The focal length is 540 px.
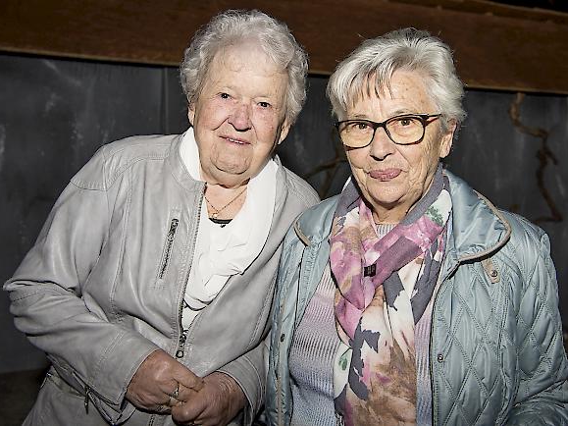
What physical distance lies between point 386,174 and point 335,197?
0.29 metres

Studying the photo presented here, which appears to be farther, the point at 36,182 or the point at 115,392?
the point at 36,182

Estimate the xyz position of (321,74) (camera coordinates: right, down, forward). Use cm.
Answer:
(22, -81, 317)

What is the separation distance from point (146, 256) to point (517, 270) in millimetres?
945

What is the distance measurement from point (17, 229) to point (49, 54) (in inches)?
36.5

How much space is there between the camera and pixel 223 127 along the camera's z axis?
1.52m

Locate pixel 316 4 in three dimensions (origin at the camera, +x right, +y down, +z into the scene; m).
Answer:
(0.19, -1.21, 3.14)

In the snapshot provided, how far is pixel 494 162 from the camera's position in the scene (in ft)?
12.8

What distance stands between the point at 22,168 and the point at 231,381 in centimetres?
196

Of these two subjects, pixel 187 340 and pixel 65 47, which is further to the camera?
pixel 65 47

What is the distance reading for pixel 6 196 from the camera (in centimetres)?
287

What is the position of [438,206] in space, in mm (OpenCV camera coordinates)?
(416, -17, 1449)

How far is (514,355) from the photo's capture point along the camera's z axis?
4.24ft

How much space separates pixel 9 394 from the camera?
2769mm

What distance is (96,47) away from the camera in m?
2.74

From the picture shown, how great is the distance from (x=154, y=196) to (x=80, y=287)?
32cm

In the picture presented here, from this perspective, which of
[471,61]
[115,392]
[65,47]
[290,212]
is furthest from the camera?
[471,61]

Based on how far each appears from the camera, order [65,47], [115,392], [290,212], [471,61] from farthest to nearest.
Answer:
[471,61] → [65,47] → [290,212] → [115,392]

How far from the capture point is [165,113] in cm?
306

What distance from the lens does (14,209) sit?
2888 mm

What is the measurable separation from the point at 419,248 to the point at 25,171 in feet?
7.51

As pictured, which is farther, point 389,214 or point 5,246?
point 5,246

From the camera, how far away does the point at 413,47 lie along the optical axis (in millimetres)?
1429
